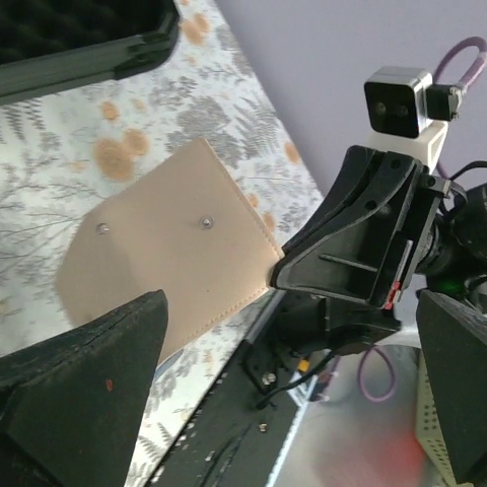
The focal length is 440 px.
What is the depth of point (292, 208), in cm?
69.2
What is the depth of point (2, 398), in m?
0.07
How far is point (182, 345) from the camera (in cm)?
23.5
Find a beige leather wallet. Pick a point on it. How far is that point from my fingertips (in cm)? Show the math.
Where the fingertips would meet: pixel (293, 303), depth ≈ 14.9 cm
Beige leather wallet: pixel (174, 237), depth ≈ 25.0 cm
Forward = object depth - fingertip depth = 25.0 - 14.9 = 10.1 cm
Right of the fingertips ≈ -7.0 cm
Down from the fingertips ≈ -2.5 cm
Distance = √(forward² + right² + down²) = √(10.1² + (-7.0)² + (-2.5)²) = 12.5 cm
